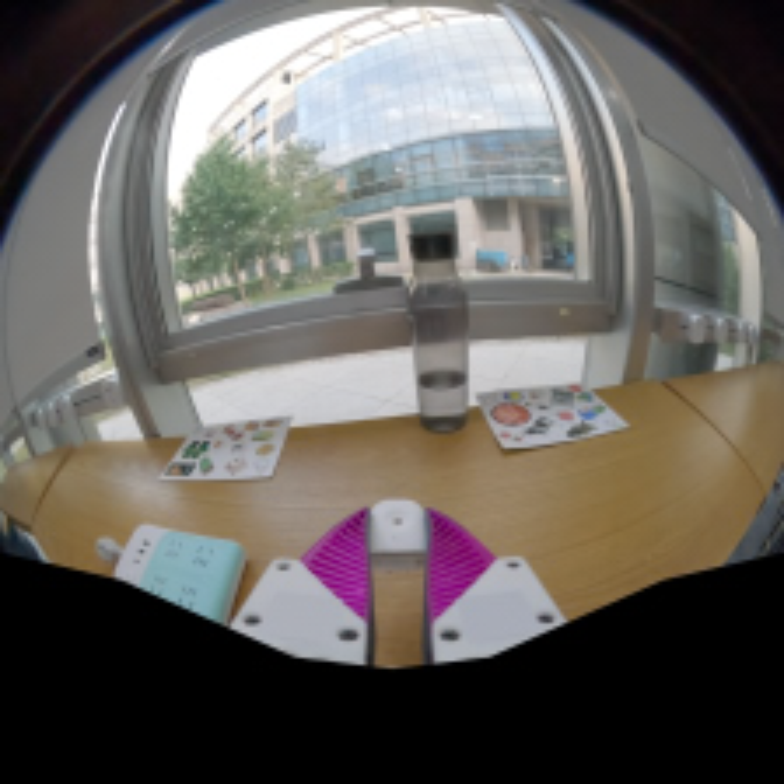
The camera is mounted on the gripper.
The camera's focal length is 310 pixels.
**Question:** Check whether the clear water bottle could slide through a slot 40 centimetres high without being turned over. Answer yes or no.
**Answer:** yes

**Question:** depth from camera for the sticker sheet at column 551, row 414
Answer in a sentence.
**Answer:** The distance between the lens and the sticker sheet at column 551, row 414 is 40.1 centimetres.

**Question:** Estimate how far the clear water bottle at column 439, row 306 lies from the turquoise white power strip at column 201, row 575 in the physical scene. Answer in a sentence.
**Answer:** The distance separating the turquoise white power strip at column 201, row 575 and the clear water bottle at column 439, row 306 is roughly 37.0 centimetres.

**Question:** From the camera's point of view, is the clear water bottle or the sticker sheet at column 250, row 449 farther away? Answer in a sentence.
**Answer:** Measured from the camera, the farther of the sticker sheet at column 250, row 449 and the clear water bottle is the sticker sheet.

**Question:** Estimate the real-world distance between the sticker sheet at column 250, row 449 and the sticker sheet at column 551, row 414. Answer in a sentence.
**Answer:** The direct distance between the sticker sheet at column 250, row 449 and the sticker sheet at column 551, row 414 works out to 44.1 centimetres.

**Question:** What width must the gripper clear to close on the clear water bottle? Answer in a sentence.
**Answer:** The real-world width of the clear water bottle is close to 6.3 centimetres.

